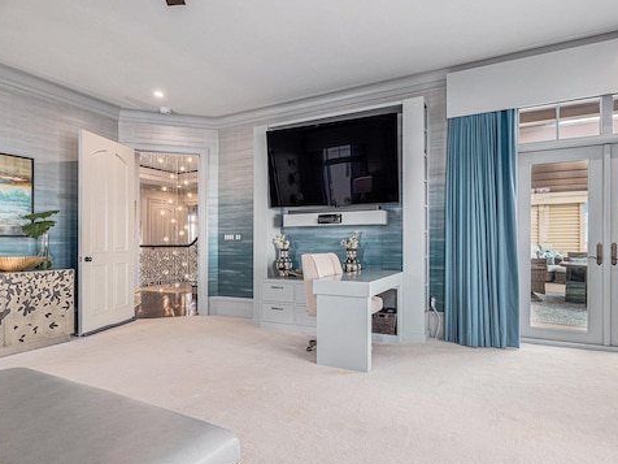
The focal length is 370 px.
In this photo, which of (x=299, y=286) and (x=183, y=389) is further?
(x=299, y=286)

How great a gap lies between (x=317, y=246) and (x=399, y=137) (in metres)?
1.70

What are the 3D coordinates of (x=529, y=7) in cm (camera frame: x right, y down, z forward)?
(179, -182, 296)

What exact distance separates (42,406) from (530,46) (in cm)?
453

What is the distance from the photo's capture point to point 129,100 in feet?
16.7

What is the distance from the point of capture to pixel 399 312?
3.93 m

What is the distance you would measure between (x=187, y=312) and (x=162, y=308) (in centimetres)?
63

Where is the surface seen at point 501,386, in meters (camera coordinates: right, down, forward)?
(1.43, 1.15, 2.59)

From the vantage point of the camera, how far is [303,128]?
15.2ft

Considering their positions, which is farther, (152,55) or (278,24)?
(152,55)

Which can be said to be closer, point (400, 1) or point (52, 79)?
point (400, 1)

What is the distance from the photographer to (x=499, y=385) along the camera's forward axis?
262 centimetres

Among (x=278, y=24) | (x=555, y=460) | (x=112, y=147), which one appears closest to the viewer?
(x=555, y=460)

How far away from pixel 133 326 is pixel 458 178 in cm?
436

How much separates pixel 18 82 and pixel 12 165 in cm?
92

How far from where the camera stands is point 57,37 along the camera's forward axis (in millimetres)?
3619

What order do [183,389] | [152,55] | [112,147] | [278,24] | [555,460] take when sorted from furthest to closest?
[112,147]
[152,55]
[278,24]
[183,389]
[555,460]

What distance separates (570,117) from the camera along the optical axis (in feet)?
11.7

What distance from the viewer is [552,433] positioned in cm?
192

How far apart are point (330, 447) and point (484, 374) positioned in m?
1.63

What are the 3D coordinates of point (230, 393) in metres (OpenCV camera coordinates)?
(-0.55, 1.15, 2.64)

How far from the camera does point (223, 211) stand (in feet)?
18.7

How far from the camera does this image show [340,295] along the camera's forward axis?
3.16 metres
